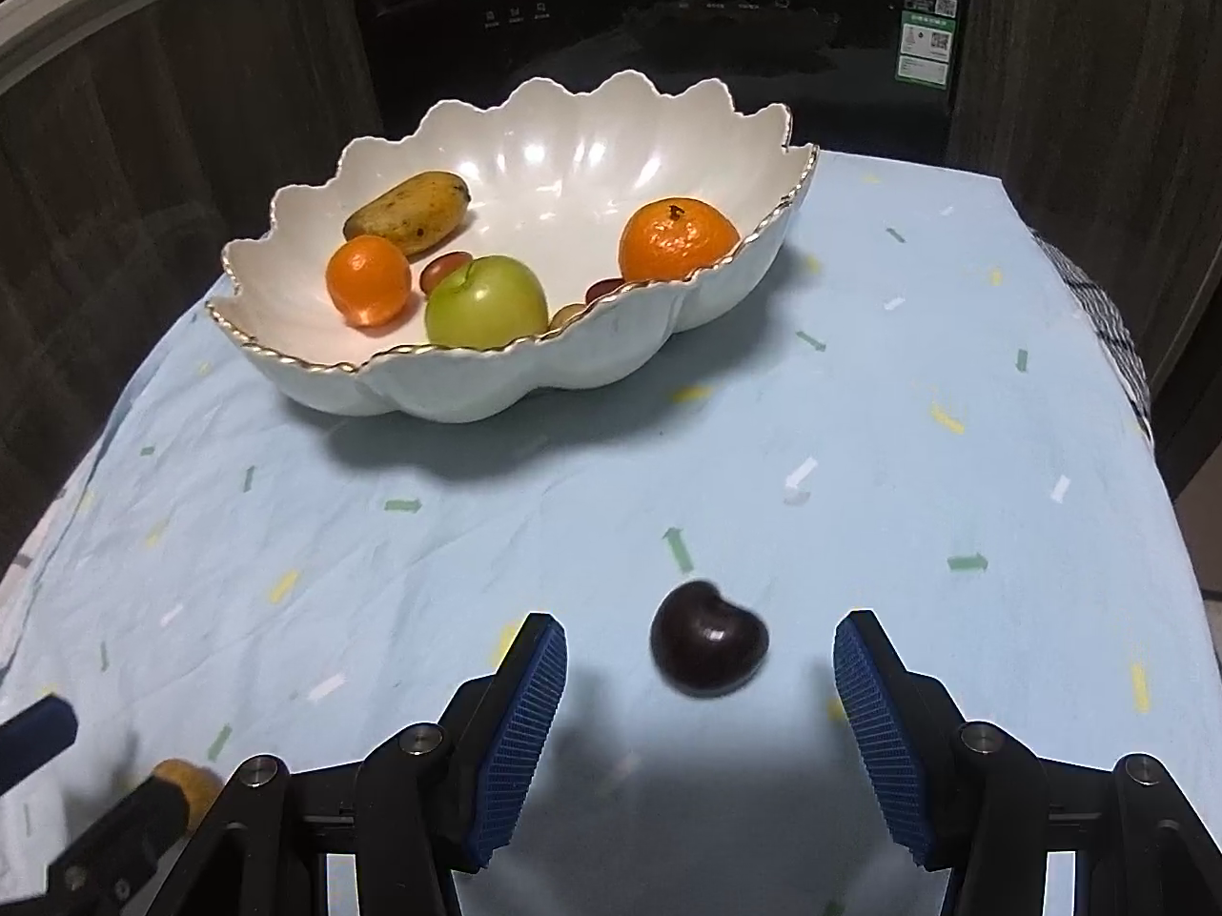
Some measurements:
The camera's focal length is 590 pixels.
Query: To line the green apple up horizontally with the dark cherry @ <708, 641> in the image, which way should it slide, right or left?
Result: Right.
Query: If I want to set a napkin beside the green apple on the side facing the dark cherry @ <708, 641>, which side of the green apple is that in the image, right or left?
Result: Right.
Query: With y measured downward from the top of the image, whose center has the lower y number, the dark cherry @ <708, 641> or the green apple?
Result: The green apple.
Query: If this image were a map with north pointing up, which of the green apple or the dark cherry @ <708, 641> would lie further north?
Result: The green apple.
